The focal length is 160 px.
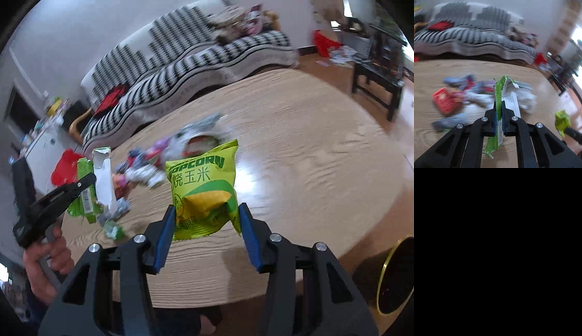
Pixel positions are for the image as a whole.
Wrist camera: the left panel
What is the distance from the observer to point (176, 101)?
0.83 meters

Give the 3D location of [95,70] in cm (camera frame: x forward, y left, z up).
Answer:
(98.8, 105.1, 92.8)

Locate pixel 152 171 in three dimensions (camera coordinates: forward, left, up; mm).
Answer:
(347, 125, -3)

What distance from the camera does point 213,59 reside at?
70.9 centimetres

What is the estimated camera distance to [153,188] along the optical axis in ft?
1.11

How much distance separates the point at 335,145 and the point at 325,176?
71 mm

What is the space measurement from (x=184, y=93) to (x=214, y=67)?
222 mm

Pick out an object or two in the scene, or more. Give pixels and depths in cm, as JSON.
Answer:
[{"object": "yellow-green popcorn bag", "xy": [204, 191], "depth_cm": 12.0}, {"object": "striped sofa", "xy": [181, 65], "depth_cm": 78.9}]

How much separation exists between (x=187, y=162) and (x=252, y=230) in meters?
0.08

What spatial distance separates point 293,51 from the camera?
2.204 ft

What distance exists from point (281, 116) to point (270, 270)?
31.5 centimetres

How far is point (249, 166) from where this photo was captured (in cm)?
26.6

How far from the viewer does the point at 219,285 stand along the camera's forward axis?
17.6 centimetres

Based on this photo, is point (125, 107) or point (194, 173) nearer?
point (194, 173)

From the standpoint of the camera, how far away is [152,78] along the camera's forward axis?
2.993 ft

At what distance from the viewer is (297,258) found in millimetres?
63

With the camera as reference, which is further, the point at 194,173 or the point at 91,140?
the point at 91,140

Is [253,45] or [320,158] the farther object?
[253,45]
